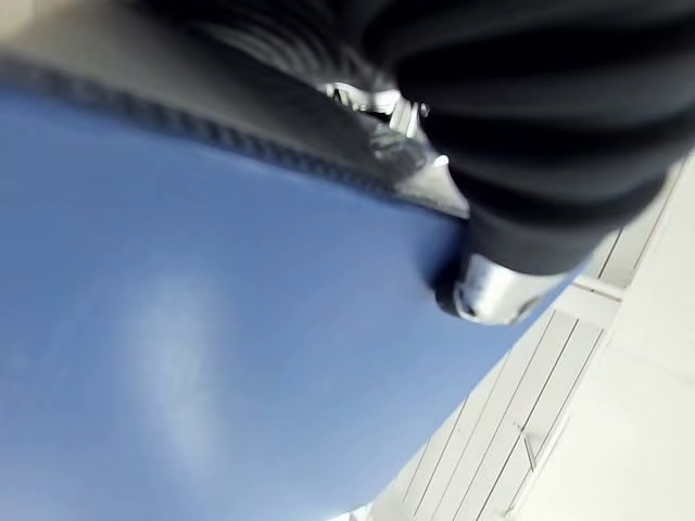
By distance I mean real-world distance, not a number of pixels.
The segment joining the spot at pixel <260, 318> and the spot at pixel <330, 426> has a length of 0.062m.
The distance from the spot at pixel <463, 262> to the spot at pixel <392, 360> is 0.039m.
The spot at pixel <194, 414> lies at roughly 0.076m from the camera.
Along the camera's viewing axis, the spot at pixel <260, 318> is 0.067m out.
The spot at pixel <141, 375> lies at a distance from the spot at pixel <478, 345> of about 0.101m.
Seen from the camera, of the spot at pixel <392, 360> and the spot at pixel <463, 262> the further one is the spot at pixel <392, 360>.
